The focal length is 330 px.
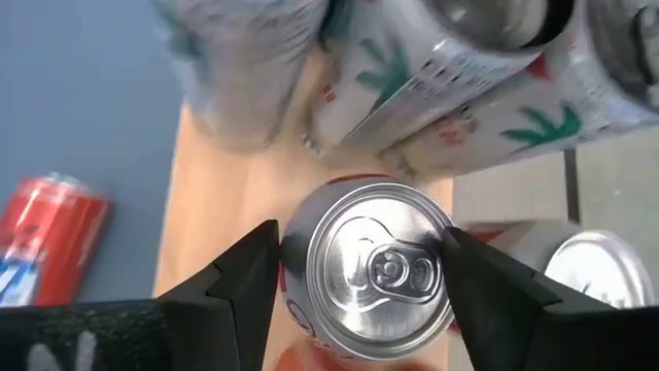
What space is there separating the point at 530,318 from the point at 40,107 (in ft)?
1.386

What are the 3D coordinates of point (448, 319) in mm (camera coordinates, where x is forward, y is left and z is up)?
(102, -36, -41)

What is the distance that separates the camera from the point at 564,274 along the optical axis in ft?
0.380

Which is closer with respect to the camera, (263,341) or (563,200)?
(263,341)

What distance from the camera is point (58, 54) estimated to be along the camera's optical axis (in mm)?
328

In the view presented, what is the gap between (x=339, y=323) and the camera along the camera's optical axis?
9.3 cm

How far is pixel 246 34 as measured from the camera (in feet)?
0.305

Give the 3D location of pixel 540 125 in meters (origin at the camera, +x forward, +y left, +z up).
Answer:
(0.121, -0.076, 0.023)

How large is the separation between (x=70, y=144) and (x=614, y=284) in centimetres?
41.9

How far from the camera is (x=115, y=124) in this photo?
33.4 cm

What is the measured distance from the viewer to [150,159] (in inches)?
13.33

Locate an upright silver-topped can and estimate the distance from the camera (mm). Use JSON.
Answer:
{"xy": [380, 270], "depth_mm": 99}

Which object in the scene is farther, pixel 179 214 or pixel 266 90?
pixel 179 214

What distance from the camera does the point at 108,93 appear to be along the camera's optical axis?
33.6cm

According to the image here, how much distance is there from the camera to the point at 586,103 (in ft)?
0.338

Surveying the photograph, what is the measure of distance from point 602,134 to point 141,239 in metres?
0.362

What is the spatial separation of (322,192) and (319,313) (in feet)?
0.121

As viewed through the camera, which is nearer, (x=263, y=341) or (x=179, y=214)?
(x=263, y=341)
